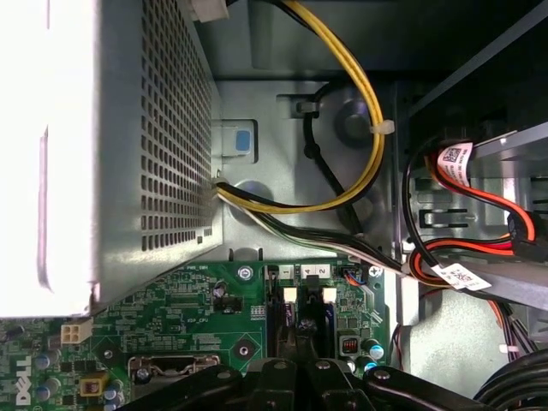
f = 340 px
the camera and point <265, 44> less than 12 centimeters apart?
no

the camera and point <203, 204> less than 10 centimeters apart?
no

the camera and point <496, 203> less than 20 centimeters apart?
yes

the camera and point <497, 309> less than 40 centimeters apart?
yes

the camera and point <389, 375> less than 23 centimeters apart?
yes

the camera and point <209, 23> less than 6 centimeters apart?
no

